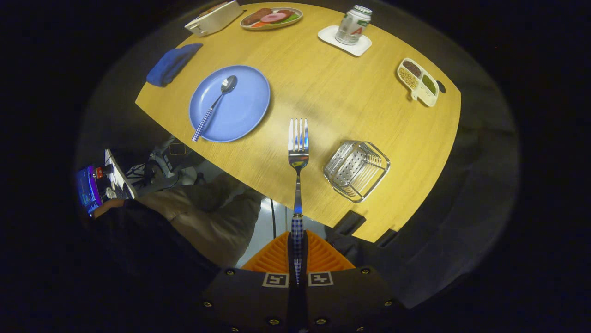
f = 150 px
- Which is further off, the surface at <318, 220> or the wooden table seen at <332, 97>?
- the surface at <318, 220>
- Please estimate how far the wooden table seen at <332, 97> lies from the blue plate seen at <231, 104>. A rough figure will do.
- 0.23 m
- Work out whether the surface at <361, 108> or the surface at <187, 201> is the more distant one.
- the surface at <187, 201>
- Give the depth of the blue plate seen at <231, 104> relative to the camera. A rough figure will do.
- 0.28 m
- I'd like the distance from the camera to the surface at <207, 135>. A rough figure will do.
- 0.28 m
